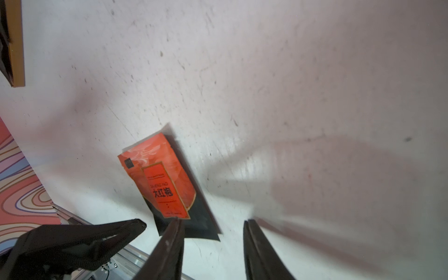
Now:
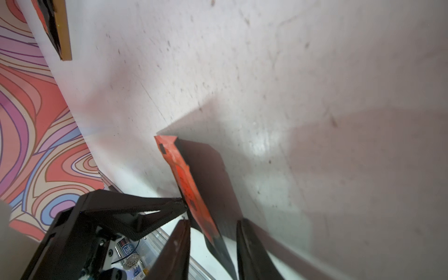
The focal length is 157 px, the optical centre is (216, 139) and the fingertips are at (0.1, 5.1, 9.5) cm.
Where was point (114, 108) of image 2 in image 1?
[78, 131]
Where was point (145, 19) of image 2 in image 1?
[111, 59]
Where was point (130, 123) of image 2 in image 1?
[97, 143]
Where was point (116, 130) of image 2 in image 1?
[80, 152]
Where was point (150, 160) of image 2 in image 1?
[118, 176]
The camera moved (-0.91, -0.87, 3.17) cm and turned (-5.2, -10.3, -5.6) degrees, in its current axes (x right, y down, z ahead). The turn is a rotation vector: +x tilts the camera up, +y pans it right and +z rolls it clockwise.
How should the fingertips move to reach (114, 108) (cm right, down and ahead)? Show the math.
Same point in image 1: (78, 131)
Lens distortion: small
Corrected for the turn = (78, 131) rotated by (5.2, 10.3, 5.6) degrees = (122, 108)
Shift in x = 122 − 114 = 8 px, too small to triangulate
Depth by eye ≈ 19.4 cm
Right of the camera ≈ -12.6 cm
Down from the camera ≈ -3.6 cm
Offset = (right, down, depth) − fingertips = (-12.6, -3.6, 19.4) − (0.1, 5.1, 9.5) = (-12.7, -8.7, 9.9) cm
Between the fingers? no
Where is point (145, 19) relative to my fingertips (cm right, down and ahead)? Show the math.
Same point in image 1: (111, 59)
Lens distortion: small
Corrected for the turn = (111, 59) rotated by (5.2, 10.3, 5.6) degrees = (152, 40)
Shift in y = 40 − 19 = 21 px
Pixels from centre = 40 − 139 = -99 px
Depth = (focal length × move down − pixels from centre × move ahead) ÷ shift = (157 × (-0.87) − (-99) × 3.17) ÷ 21 = (-136.59 − (-313.83)) ÷ 21 = 177.24 ÷ 21 = 8.4 cm
Right of the camera ≈ -3.8 cm
Down from the camera ≈ -6.0 cm
Offset = (right, down, depth) − fingertips = (-3.8, -6.0, 8.4) − (0.1, 5.1, 9.5) = (-3.9, -11.1, -1.1) cm
Between the fingers? no
